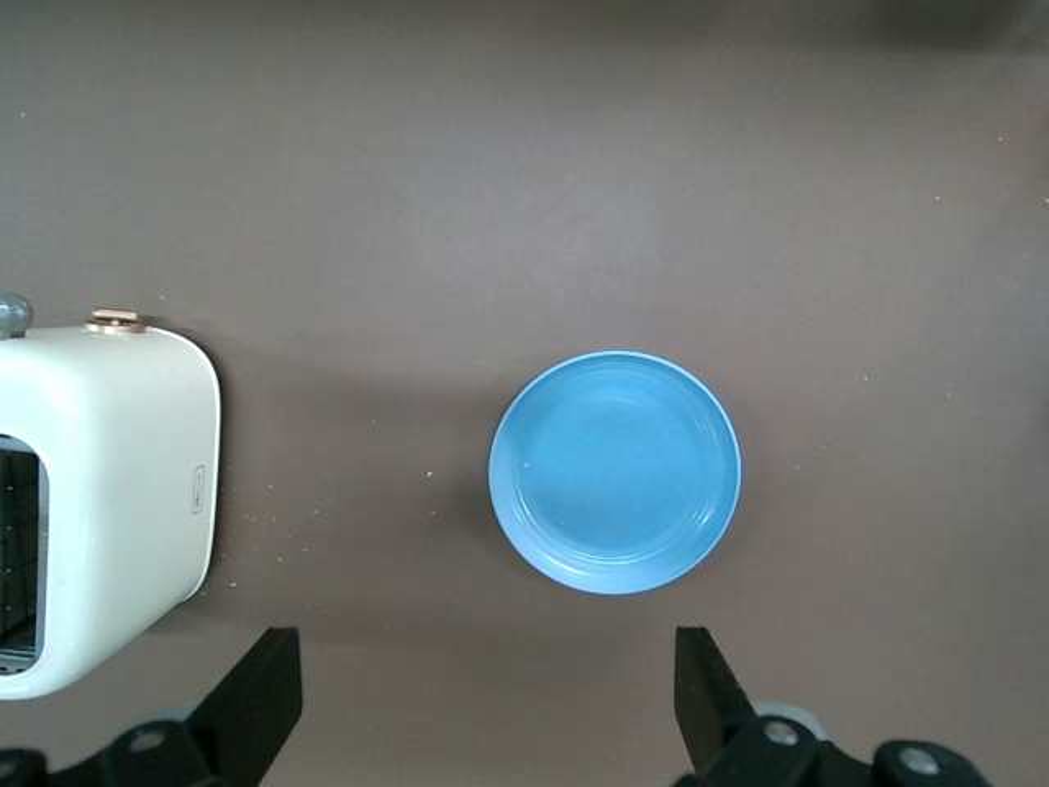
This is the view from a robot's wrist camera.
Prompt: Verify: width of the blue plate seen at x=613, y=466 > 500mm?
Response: no

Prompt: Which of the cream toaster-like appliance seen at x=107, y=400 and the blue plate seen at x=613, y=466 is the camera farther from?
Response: the blue plate

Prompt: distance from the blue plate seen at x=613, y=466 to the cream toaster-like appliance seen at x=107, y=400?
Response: about 357mm

